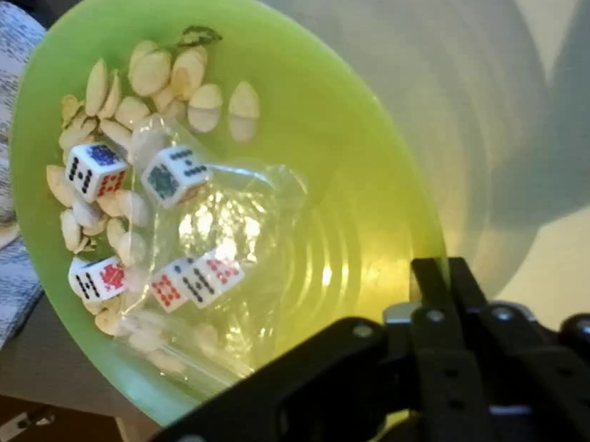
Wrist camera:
Out of the spot at pixel (26, 151) and the spot at pixel (30, 49), closest to the camera is the spot at pixel (26, 151).
The depth of the spot at pixel (80, 429) is 2.58 meters.
The extra depth of the spot at pixel (8, 412) over the spot at pixel (15, 16) is 1.02 meters.
The spot at pixel (12, 394) sits 1.66 meters from the camera.
The spot at pixel (15, 290) is at a depth of 1.55 meters.
